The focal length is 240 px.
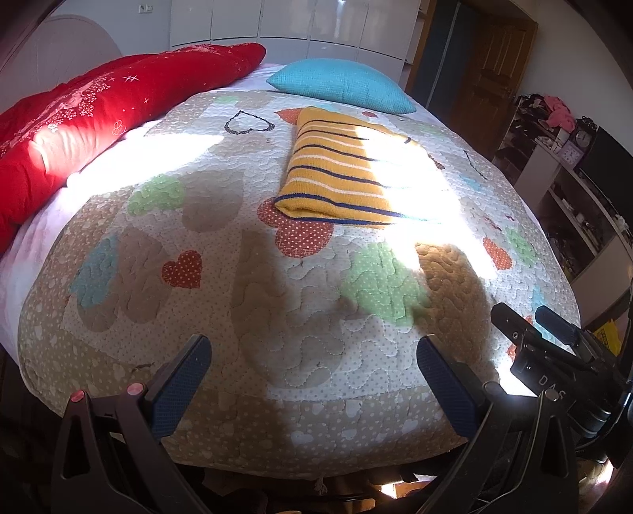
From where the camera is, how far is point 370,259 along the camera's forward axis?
23.8cm

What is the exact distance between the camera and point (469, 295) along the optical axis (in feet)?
0.754

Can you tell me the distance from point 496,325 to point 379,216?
16.0cm

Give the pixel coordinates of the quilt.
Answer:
[276, 276]

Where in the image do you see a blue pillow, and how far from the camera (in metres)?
(340,85), 0.536 metres

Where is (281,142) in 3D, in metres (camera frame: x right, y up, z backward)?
(-0.056, 0.210, -0.380)

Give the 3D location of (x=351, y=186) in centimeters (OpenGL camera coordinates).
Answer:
(4.1, 8.6, -25.4)

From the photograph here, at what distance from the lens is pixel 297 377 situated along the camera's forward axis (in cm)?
16.2

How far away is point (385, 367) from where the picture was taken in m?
0.175

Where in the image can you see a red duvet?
(79,131)

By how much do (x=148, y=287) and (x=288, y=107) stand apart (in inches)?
20.49

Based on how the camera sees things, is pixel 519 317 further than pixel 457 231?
No

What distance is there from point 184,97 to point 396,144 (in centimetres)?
59.4

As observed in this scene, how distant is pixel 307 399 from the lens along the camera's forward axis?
0.514ft

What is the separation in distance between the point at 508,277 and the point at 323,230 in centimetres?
26.5

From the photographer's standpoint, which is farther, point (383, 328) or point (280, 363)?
point (383, 328)

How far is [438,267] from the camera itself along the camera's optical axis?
24.5 cm

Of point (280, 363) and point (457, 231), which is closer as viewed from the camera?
point (280, 363)

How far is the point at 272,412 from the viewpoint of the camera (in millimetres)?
150

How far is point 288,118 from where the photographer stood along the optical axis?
46.7cm
